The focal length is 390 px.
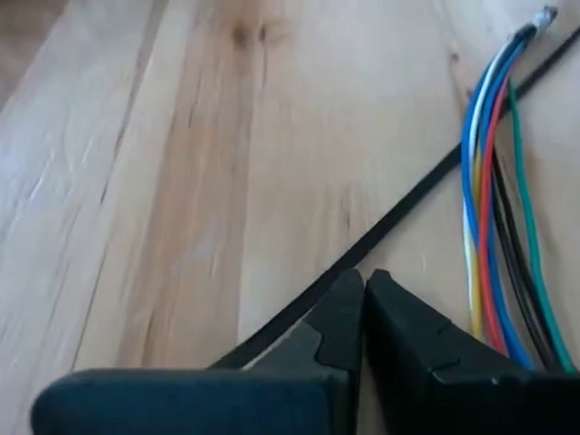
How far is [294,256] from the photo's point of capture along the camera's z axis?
0.107m

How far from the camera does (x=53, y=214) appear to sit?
11.2cm

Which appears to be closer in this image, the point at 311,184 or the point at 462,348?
the point at 462,348

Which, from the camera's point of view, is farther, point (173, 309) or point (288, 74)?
point (288, 74)

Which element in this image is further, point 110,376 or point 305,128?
point 305,128

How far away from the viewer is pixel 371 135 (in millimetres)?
133

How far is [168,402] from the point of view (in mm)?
36

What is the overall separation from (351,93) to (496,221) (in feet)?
0.225

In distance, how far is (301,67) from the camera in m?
0.151

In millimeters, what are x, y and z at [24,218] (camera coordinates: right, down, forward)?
(-72, 0, 112)

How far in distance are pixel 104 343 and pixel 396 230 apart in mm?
81

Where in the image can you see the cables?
(500, 218)

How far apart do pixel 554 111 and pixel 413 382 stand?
134mm

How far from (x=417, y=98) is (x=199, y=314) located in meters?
0.108

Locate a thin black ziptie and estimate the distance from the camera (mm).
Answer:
(409, 199), 118 mm

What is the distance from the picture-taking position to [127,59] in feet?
0.491

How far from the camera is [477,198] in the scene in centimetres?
11.7

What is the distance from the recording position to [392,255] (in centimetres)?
10.8

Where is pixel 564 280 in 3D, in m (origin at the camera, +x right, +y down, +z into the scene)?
(0.079, 0.018, 0.105)
